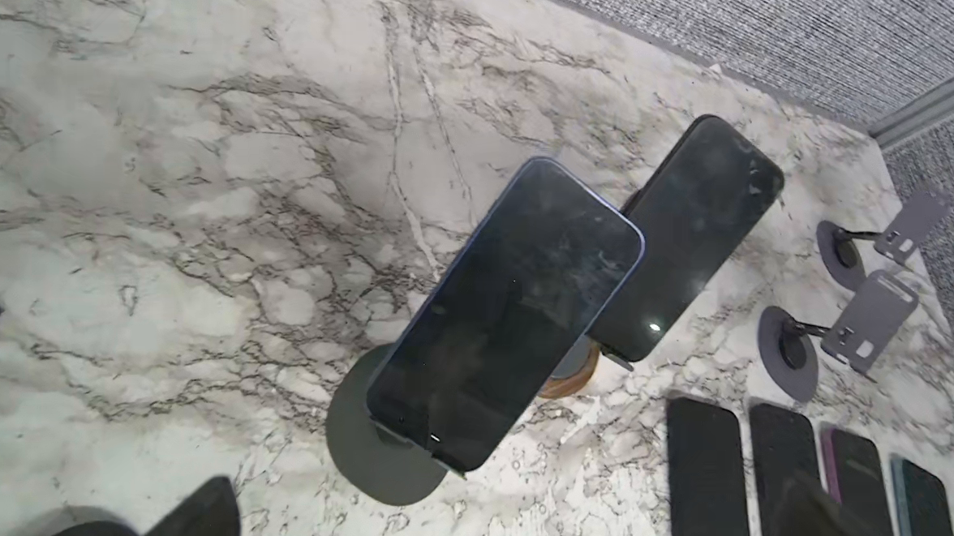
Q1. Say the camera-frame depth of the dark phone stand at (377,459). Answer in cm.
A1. 30.9 centimetres.

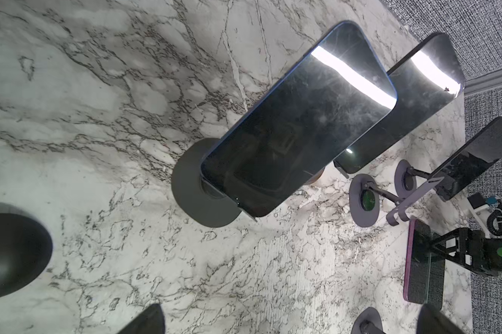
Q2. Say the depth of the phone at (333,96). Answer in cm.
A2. 17.2 centimetres.

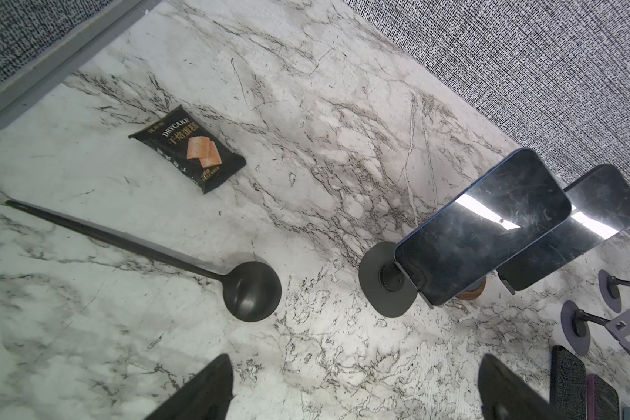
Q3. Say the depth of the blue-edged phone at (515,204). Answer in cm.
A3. 20.9 centimetres.

